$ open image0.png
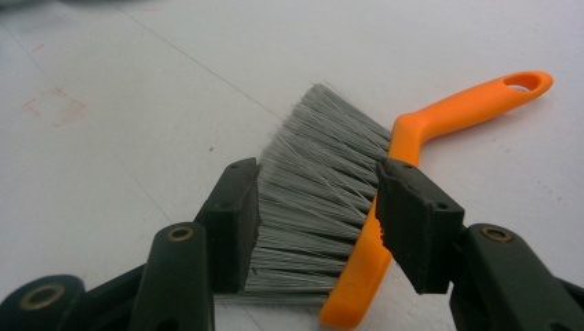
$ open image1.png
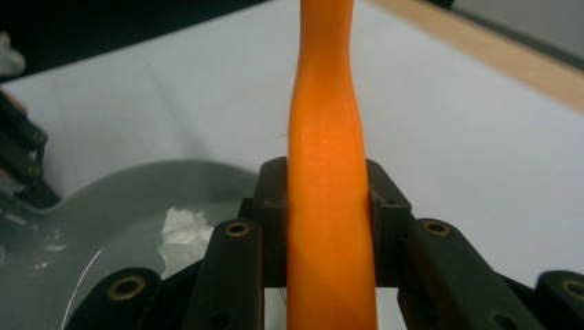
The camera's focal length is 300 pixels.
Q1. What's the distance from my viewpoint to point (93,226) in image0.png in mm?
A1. 158 millimeters

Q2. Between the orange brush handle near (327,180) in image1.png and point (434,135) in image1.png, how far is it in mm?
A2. 211 millimeters

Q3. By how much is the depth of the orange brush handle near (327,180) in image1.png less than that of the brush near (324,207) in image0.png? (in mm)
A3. 74 millimeters

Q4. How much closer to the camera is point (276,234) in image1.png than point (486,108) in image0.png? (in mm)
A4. 100 millimeters

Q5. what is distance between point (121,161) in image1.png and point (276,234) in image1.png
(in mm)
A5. 225 millimeters

